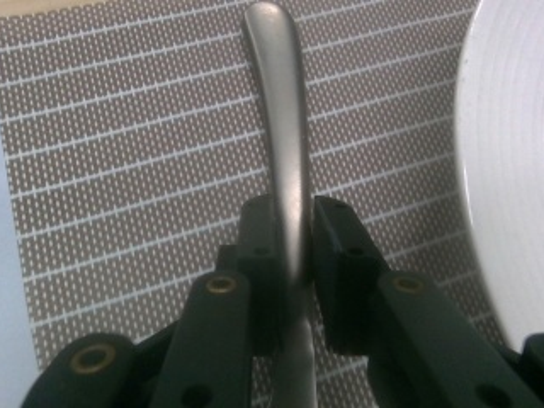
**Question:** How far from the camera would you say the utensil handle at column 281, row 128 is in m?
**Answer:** Estimated at 0.106 m.

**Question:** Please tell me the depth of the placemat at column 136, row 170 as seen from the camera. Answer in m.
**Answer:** I'd estimate 0.112 m.

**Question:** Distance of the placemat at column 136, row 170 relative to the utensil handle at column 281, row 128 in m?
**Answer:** Straight line: 0.046 m.

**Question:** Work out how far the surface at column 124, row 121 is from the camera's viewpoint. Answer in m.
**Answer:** Somewhere near 0.115 m.

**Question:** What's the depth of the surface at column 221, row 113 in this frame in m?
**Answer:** Estimated at 0.119 m.

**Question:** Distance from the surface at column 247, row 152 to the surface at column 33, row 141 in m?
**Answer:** About 0.066 m apart.

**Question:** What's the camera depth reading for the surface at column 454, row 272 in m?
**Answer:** Maybe 0.115 m.

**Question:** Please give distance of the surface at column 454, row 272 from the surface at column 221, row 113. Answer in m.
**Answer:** Straight line: 0.088 m.

